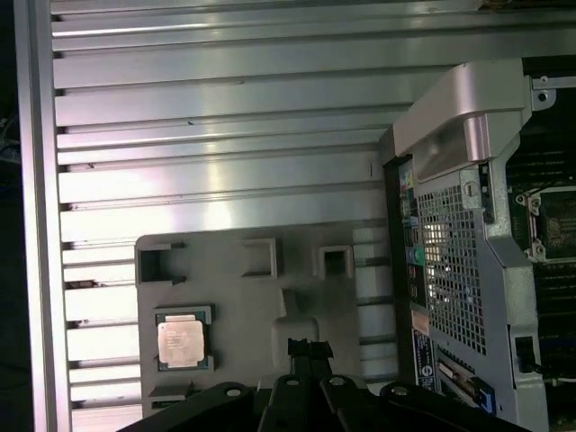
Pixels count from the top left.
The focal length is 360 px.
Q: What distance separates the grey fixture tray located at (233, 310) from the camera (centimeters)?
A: It's 35.3cm away.
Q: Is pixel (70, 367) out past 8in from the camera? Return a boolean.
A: True
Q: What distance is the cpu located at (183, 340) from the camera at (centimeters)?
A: It's roughly 33.6cm from the lens.
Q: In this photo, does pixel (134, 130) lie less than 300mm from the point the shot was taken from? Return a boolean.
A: False
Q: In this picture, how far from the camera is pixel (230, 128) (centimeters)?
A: It's roughly 36.5cm from the lens.
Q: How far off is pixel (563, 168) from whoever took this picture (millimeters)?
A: Estimated at 352mm.
